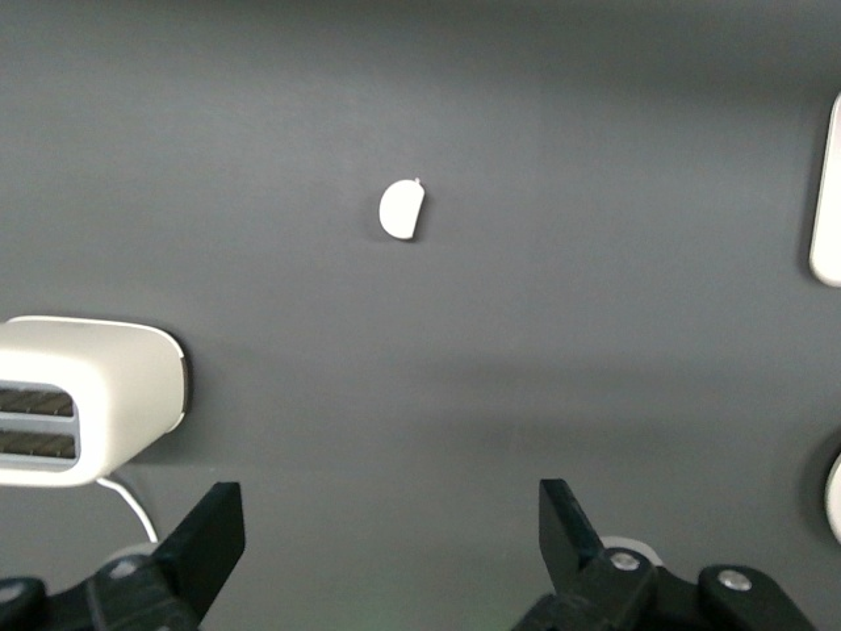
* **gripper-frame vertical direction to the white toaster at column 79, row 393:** Down
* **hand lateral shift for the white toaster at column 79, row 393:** Left: 30cm
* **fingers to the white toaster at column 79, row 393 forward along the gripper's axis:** 28cm
